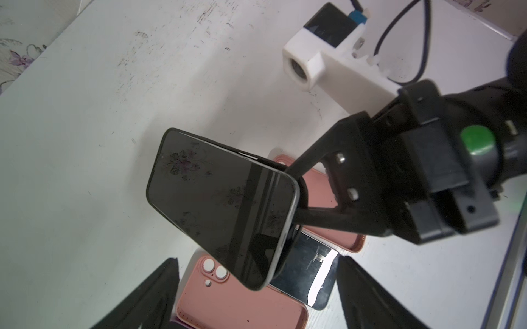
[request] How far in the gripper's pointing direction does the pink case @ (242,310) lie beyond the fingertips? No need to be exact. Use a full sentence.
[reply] Along the gripper's pointing direction, the pink case @ (242,310) lies ahead of the fingertips by 6 cm.
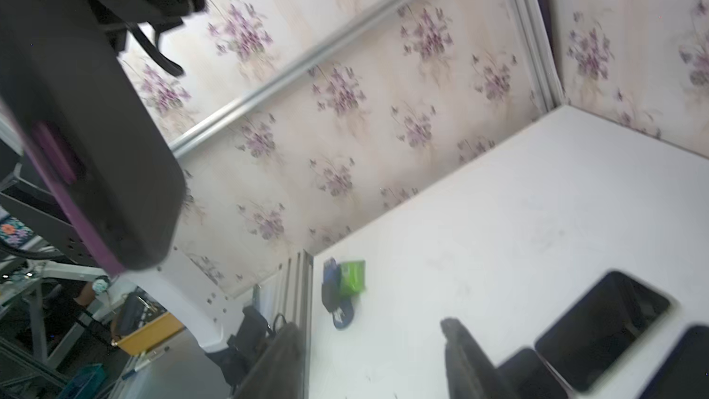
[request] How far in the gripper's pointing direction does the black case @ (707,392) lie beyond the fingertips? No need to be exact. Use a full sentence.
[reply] Along the gripper's pointing direction, the black case @ (707,392) lies ahead of the fingertips by 11 cm.
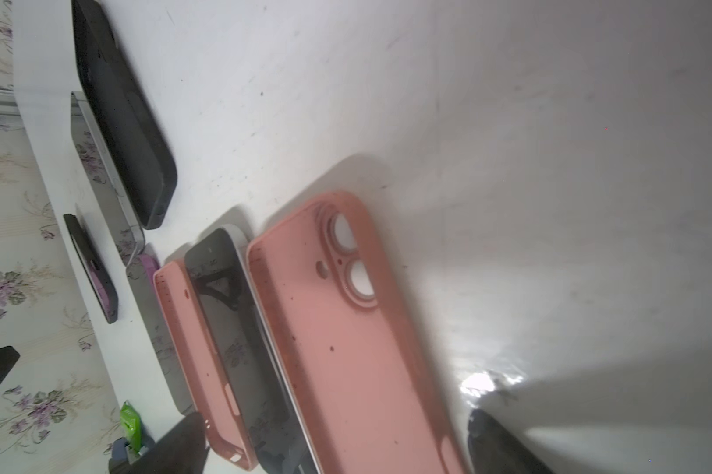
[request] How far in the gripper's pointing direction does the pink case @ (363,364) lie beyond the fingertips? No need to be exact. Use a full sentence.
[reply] Along the gripper's pointing direction, the pink case @ (363,364) lies ahead of the fingertips by 3 cm.
